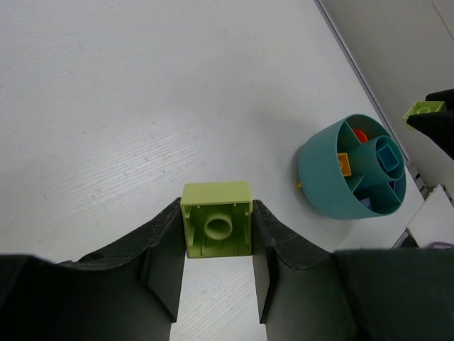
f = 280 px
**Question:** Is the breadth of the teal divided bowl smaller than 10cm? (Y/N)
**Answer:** N

